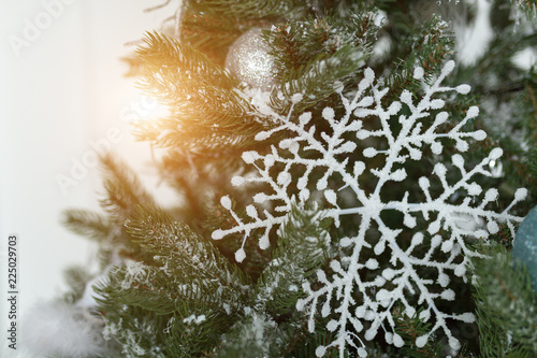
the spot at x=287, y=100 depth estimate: 357 mm
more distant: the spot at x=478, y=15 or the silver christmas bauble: the spot at x=478, y=15
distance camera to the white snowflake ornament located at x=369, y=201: 366 mm
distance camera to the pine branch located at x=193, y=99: 353 mm
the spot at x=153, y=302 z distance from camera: 350 mm
